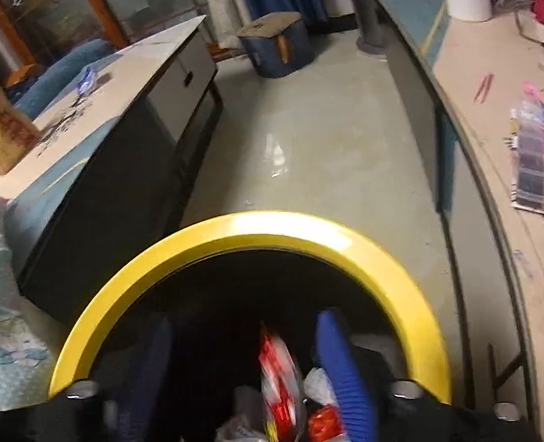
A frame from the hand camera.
For this image, determine the depth of pixel (376, 36). -> 4.6ft.
What depth would a depth sensor at the camera report for pixel (246, 10)? -> 5.3ft.
Pixel (202, 329) to pixel (4, 85), how far? -> 9.0ft.
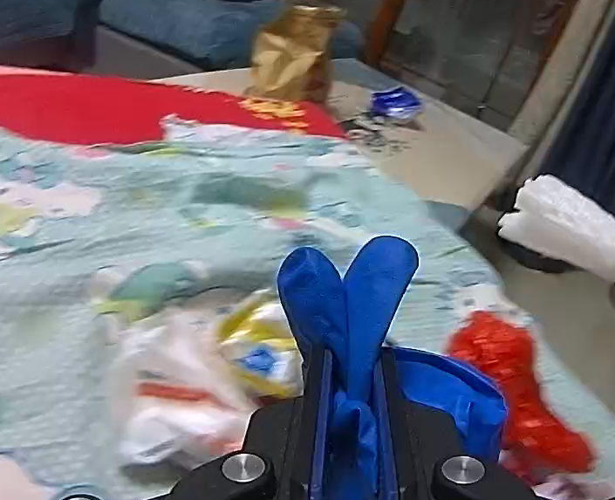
For this image, determine the depth of pixel (259, 441). -> 0.3ft.
What depth would a depth sensor at the camera report for pixel (534, 160)? -> 6.7ft.
Pixel (534, 160) to pixel (259, 441), how far? -> 7.2ft.
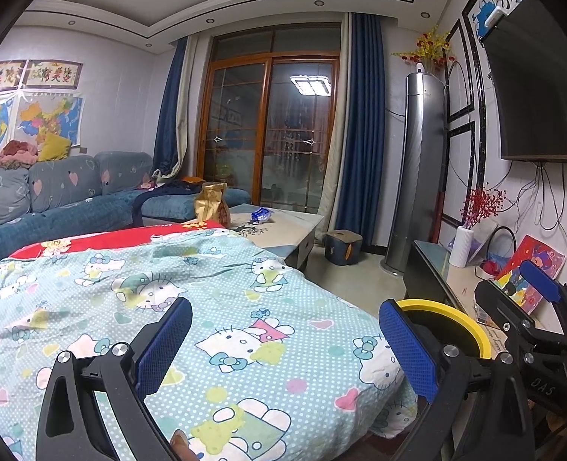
For this image, determine the depth of pixel (270, 235). -> 3.9ft.
What depth would a depth sensor at the camera report for pixel (319, 168)? -> 8.1ft.
Pixel (352, 347) to pixel (270, 235), how far? -> 3.1ft.
